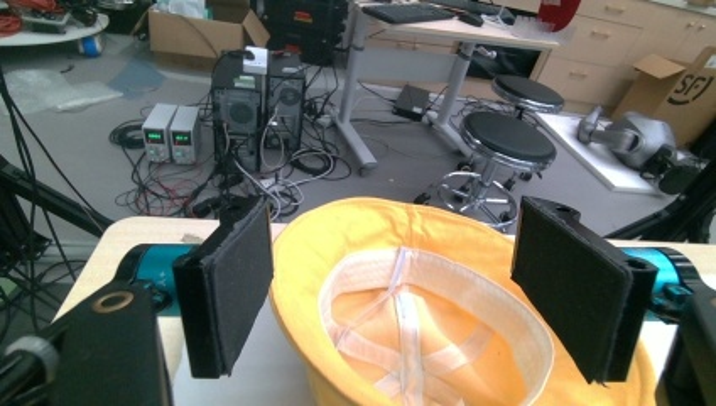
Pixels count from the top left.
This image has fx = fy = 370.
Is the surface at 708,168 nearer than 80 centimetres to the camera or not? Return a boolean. false
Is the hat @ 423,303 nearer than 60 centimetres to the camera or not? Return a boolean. true
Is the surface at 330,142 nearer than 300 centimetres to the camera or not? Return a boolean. true
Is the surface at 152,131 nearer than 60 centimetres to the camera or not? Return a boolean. false
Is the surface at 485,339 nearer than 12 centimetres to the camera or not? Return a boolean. false
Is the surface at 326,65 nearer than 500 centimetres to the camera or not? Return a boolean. true
